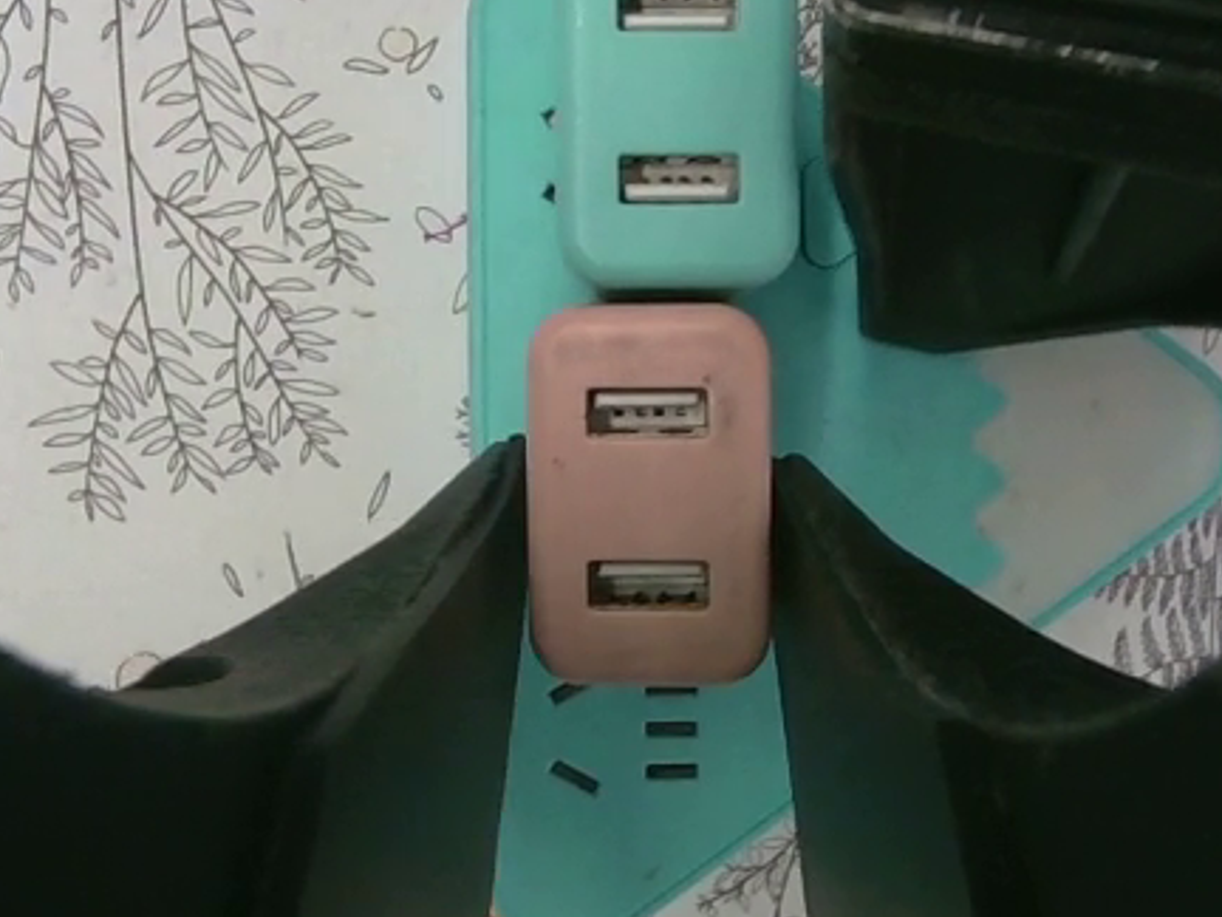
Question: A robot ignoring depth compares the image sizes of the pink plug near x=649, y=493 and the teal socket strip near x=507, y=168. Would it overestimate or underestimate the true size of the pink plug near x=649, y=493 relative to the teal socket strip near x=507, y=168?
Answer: overestimate

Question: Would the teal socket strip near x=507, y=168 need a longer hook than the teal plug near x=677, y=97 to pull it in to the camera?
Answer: yes

